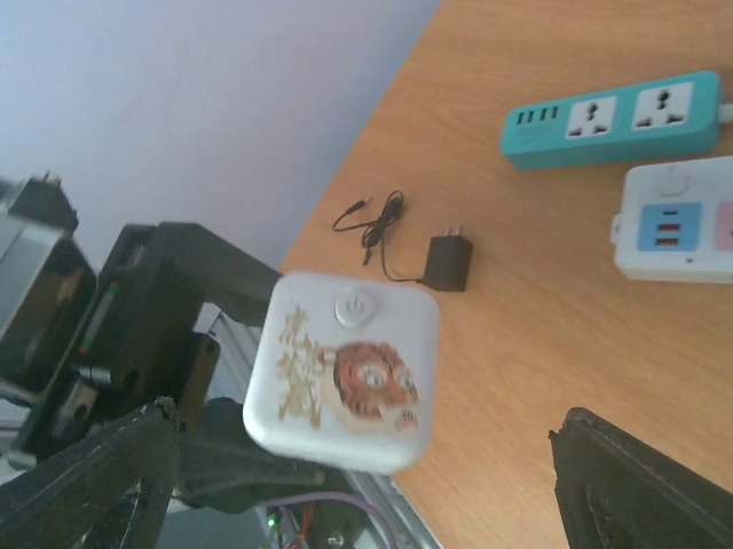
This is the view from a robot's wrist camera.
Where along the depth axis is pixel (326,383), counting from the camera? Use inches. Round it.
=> About 5 in from the camera.
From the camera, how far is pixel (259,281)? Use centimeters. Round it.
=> About 18 cm from the camera.
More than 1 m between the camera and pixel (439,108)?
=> no
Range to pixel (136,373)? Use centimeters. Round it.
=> Its depth is about 17 cm.
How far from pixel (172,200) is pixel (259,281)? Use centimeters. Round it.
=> roughly 47 cm
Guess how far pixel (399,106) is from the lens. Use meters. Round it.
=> I'd say 0.58 m.
